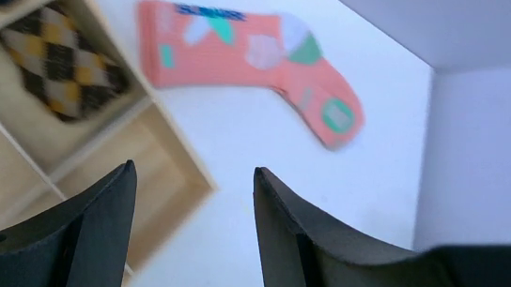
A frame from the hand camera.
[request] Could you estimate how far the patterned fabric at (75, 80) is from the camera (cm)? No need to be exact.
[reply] I'd estimate 27 cm.
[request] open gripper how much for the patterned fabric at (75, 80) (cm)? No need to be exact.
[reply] About 6 cm, judging by the image.
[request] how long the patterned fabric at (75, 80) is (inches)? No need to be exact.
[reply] Around 3 in, longest side.
